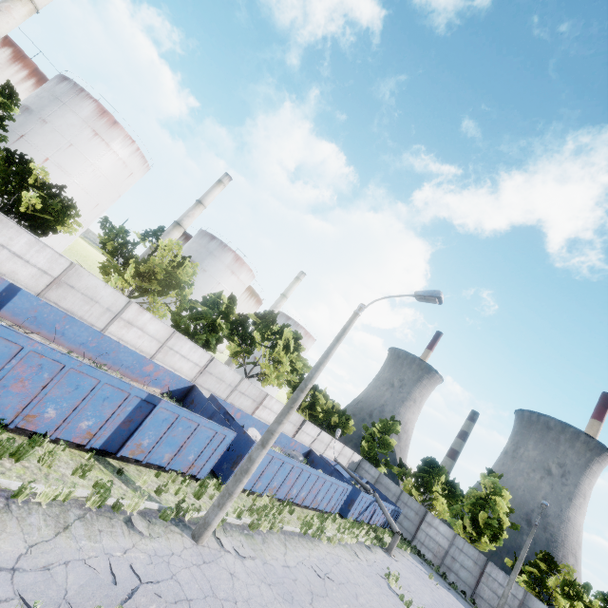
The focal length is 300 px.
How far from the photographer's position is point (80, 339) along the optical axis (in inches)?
461

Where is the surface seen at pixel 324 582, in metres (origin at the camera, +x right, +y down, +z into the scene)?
(0.80, 10.89, 11.88)

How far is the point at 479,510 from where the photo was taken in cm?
2978

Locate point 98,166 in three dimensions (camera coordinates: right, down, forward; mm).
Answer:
(-24504, -16355, 36219)

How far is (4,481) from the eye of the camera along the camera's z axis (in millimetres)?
6219

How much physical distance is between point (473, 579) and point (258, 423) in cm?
2571

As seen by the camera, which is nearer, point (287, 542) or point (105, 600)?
point (105, 600)

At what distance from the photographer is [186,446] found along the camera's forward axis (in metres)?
11.2

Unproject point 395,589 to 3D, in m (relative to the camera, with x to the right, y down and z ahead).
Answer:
(4.93, 15.35, 16.34)

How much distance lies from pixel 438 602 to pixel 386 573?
21.2ft

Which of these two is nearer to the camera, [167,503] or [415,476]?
[167,503]

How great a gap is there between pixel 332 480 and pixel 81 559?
15592 mm

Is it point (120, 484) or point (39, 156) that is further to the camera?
point (39, 156)

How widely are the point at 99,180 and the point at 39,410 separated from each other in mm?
38669

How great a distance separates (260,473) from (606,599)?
114 feet

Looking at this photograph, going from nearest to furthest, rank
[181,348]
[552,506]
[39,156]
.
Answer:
[181,348], [39,156], [552,506]

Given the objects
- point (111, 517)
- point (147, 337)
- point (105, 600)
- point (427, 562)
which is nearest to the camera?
point (105, 600)

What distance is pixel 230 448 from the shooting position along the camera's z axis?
1386 centimetres

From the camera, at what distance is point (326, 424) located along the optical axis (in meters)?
39.2

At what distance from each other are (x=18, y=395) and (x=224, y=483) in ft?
28.0

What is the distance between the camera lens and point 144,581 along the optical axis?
21.4ft

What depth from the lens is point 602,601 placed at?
26344 millimetres

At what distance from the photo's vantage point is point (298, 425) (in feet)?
88.2
